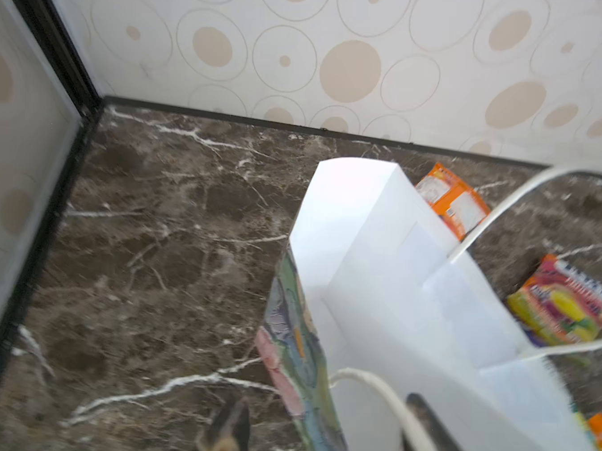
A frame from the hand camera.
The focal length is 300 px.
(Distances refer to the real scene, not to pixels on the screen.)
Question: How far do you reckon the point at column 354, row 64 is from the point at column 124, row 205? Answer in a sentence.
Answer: In the real scene, the point at column 354, row 64 and the point at column 124, row 205 are separated by 411 mm, point to point.

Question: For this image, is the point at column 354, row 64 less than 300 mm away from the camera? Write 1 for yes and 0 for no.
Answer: 0

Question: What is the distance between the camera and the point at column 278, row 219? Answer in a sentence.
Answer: The camera sees the point at column 278, row 219 at a depth of 480 mm.

